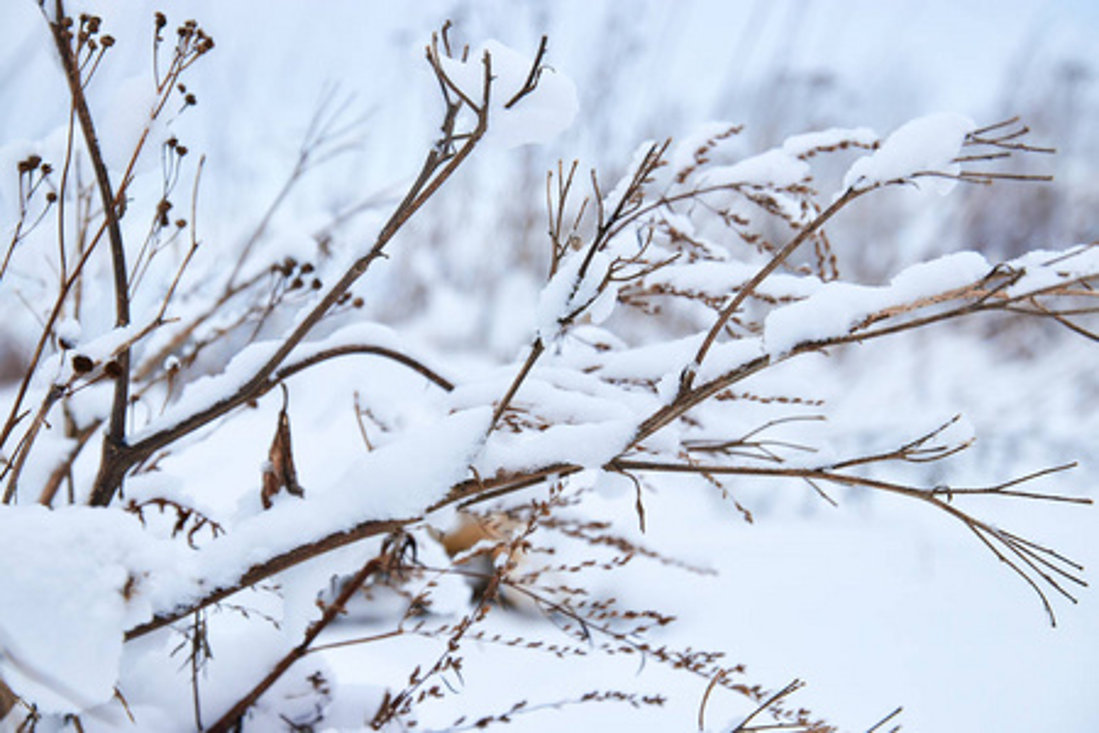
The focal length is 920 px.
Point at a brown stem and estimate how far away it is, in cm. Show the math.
Location: (333, 296)
Edge pixels: (108, 502), (489, 67)
Span in the image = √((489 - 108)² + (502 - 67)²) = 578 px
Physical span ≈ 26.9 cm
Depth = focal length · physical span / span in the image = 920 · 26.9 / 578 = 42.8 cm
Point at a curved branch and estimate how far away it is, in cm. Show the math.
Location: (362, 350)
Edge pixels: (279, 370), (453, 382)
Span in the image = √((453 - 279)² + (382 - 370)²) = 174 px
Physical span ≈ 8.9 cm
Depth = focal length · physical span / span in the image = 920 · 8.9 / 174 = 47.1 cm
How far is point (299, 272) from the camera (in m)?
0.530
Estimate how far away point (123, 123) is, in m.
0.426
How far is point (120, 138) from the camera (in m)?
0.425
